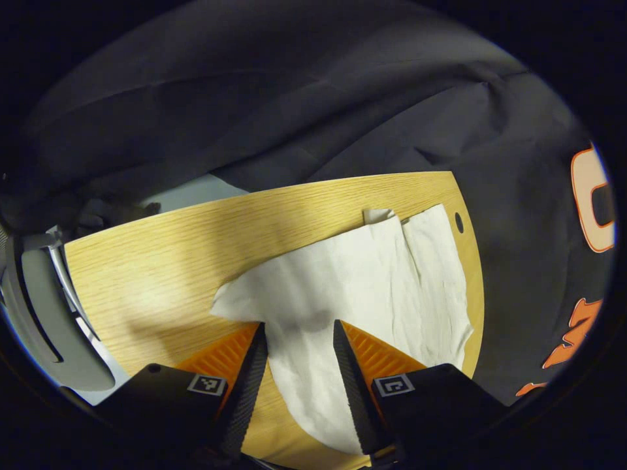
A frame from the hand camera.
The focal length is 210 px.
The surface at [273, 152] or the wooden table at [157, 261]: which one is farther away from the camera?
The surface at [273, 152].
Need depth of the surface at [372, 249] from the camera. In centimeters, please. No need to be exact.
22 centimeters.
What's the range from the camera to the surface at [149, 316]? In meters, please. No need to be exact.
0.10 meters.
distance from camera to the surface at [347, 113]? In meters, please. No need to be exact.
0.49 meters.
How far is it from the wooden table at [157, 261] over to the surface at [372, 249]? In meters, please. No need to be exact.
0.20 meters.
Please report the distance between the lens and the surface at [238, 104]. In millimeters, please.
393 millimeters.
